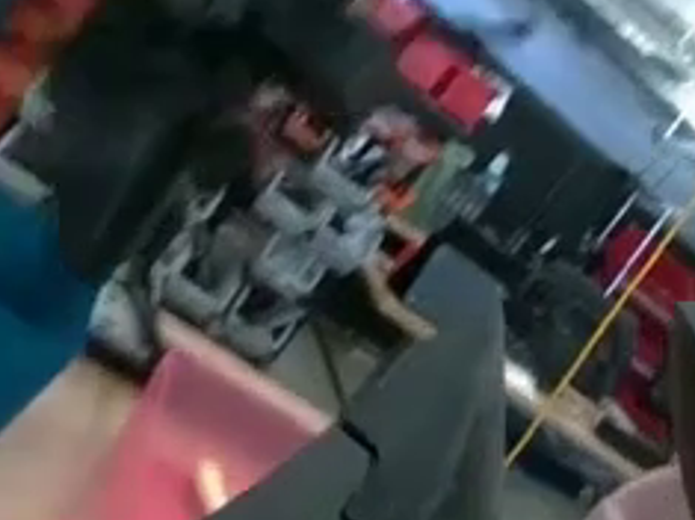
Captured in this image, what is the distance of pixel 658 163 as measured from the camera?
4300 mm

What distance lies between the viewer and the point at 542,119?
4.259 meters

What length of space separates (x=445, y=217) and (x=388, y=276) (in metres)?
0.199

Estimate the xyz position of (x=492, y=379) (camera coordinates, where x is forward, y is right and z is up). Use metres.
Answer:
(0.086, 0.013, -0.011)

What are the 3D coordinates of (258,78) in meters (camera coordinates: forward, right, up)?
(0.389, -0.034, 0.073)

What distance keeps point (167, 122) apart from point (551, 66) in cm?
406.8

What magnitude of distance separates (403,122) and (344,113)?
1.882 metres

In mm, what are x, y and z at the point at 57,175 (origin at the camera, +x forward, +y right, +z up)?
(354, -99, 30)

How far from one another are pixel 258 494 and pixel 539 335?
2648mm

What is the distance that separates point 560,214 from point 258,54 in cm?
407.0

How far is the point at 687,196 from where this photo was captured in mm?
4307

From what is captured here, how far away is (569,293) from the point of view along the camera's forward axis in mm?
2762

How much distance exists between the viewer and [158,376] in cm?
62.7

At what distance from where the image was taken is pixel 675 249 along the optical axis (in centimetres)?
431.8

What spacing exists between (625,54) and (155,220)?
4.138m

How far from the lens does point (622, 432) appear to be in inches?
102.02

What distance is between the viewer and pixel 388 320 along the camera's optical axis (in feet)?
8.000

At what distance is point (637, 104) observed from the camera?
4.265 meters
